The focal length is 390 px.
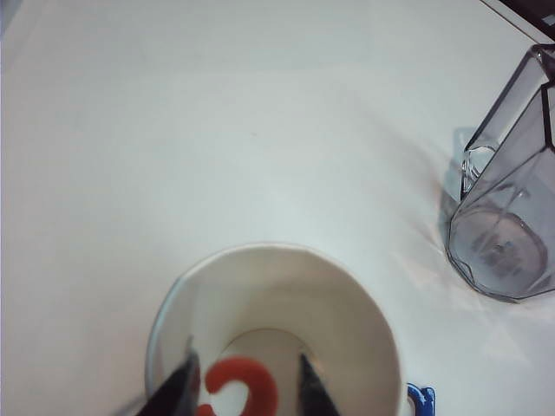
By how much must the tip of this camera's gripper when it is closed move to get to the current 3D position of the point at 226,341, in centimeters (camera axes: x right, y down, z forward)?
(-1.7, 2.5, 8.6)

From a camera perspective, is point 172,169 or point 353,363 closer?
point 353,363

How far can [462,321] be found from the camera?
0.210 meters

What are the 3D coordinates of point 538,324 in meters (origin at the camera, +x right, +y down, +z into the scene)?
(0.137, 0.063, 0.212)

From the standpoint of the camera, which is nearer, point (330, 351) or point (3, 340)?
point (330, 351)

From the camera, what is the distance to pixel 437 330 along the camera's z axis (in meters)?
0.207

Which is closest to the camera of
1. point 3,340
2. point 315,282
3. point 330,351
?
point 315,282

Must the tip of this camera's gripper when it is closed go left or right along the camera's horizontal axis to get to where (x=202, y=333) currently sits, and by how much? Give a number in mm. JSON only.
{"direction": "left", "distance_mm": 21}

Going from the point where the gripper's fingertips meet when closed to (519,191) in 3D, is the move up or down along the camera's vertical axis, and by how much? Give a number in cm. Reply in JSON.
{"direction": "up", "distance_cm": 4.4}

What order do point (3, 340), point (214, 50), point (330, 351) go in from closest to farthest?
point (330, 351) < point (3, 340) < point (214, 50)

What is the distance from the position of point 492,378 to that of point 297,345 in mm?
99

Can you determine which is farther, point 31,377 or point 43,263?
point 43,263

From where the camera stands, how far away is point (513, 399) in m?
0.192

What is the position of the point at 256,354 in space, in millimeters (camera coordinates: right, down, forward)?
(-12, 70, 188)

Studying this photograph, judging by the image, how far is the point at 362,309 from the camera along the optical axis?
0.420ft

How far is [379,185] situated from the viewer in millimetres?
250

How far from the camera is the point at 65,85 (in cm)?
27.2

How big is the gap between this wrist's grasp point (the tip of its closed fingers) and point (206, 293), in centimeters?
4.2

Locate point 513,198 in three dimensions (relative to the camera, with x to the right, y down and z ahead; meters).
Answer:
(0.098, -0.003, 0.168)

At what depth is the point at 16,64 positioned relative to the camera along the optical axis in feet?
0.915

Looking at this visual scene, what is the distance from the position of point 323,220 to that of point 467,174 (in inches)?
4.07

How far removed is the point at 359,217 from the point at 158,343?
15.2 centimetres

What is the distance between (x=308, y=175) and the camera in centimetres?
24.9

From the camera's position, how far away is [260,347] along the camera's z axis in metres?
0.190

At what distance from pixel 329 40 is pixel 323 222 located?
6.49 inches

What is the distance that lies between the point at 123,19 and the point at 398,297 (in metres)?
0.288

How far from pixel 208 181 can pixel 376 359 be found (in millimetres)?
153
